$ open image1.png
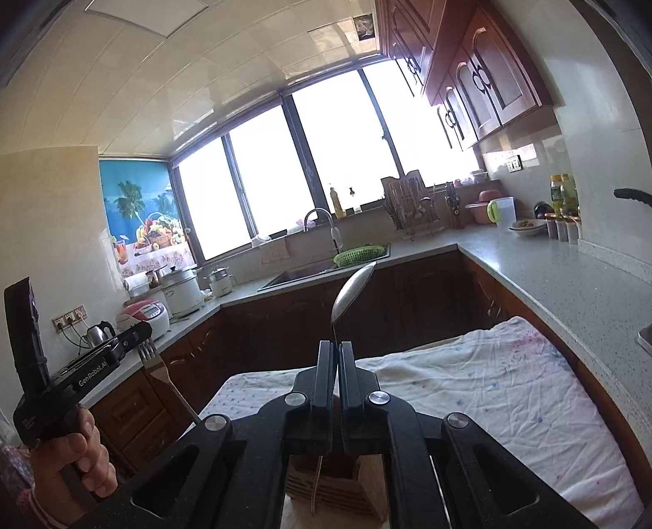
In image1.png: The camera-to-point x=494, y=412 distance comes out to 0.27 meters.
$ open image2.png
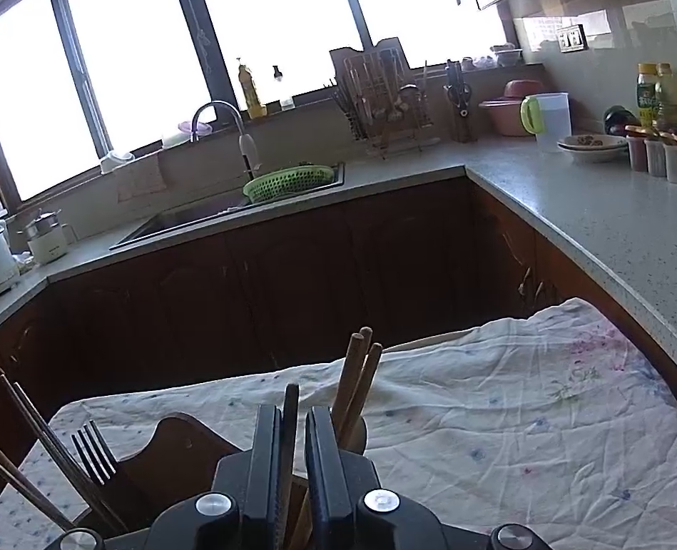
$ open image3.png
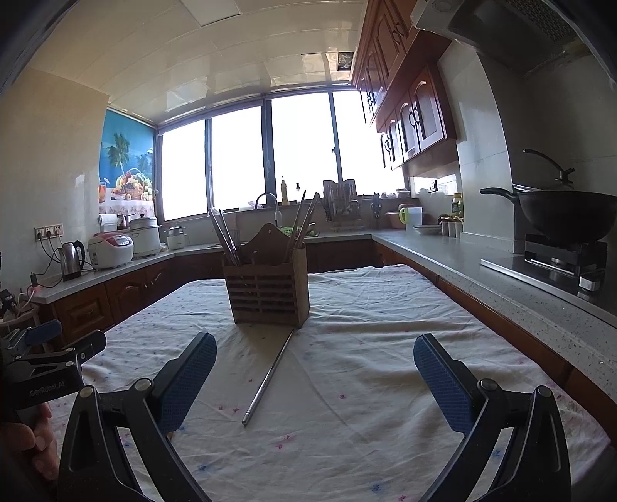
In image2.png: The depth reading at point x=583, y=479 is 0.29 meters.
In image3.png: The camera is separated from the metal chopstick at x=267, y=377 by 0.27 meters.
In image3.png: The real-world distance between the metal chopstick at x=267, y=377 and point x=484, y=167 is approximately 0.93 meters.
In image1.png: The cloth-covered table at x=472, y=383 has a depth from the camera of 0.35 meters.
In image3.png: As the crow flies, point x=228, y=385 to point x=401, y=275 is 0.55 meters.
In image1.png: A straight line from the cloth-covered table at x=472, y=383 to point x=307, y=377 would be 0.40 meters long.
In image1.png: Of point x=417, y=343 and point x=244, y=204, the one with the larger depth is point x=244, y=204.
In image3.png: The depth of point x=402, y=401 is 0.20 meters.
